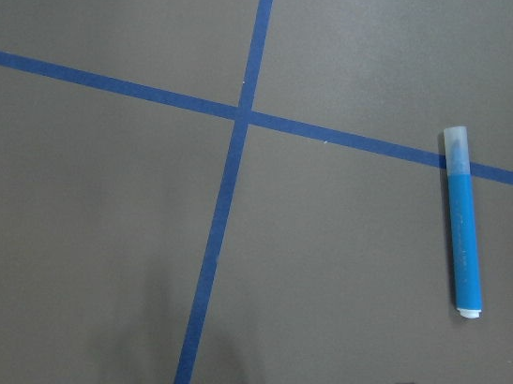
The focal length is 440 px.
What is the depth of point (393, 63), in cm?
33.3
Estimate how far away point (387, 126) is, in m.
0.323
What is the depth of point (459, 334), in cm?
30.1
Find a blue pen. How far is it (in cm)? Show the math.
Location: (467, 283)
Edges: (456, 126), (470, 318)
Size in pixels = sqrt((470 - 456)^2 + (318 - 126)^2) = 193 px
Actual size: about 13.3 cm
Depth = focal length * actual size / size in pixels = 440 * 13.3 / 193 = 30.3 cm
